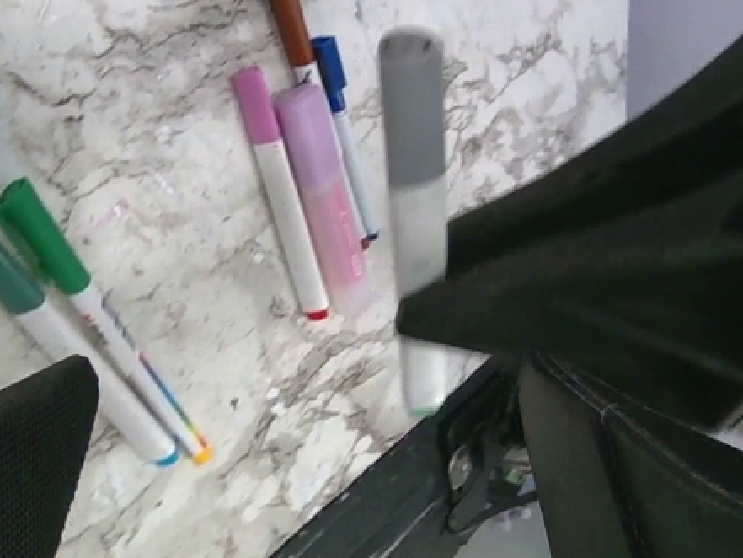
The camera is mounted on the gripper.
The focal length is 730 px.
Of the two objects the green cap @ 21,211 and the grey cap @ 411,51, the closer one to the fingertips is the grey cap.
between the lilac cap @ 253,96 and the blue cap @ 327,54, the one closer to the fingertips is the lilac cap.
